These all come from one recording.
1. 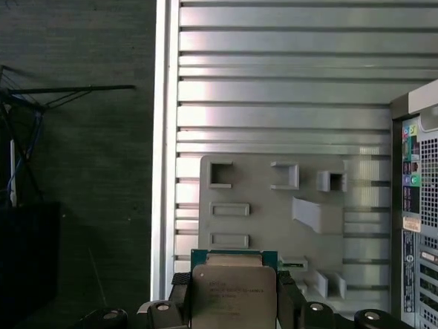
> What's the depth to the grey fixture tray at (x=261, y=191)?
Approximately 44.7 centimetres.
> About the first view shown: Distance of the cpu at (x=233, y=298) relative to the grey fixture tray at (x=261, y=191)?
Approximately 30.7 centimetres.
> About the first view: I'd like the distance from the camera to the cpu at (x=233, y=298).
Approximately 14.7 centimetres.
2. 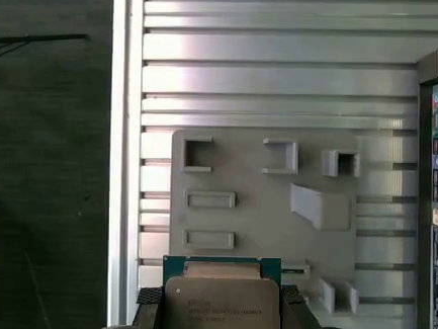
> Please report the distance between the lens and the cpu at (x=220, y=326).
Approximately 15.2 centimetres.
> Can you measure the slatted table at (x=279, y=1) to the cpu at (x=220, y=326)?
Approximately 42.4 centimetres.
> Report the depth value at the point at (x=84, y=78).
Approximately 131.9 centimetres.
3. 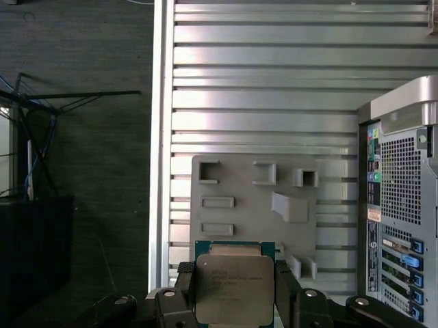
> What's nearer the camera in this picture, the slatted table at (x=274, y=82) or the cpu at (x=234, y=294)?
The cpu.
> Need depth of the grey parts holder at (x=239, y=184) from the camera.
Approximately 47.4 centimetres.
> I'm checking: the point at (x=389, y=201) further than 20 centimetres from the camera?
Yes.
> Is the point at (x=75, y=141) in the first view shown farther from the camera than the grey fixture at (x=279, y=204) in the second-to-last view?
Yes.
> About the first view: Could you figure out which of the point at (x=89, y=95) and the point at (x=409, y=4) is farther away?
The point at (x=89, y=95).
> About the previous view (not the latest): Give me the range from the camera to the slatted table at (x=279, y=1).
Approximately 48.1 centimetres.
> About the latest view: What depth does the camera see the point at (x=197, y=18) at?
Approximately 49.2 centimetres.
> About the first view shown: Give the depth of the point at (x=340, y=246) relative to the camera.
Approximately 44.2 centimetres.
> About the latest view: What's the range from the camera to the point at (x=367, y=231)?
Approximately 45.5 centimetres.
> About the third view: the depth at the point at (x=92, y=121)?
Approximately 136.6 centimetres.
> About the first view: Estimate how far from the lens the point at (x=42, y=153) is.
Approximately 132.9 centimetres.
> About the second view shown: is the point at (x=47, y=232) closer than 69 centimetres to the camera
No.
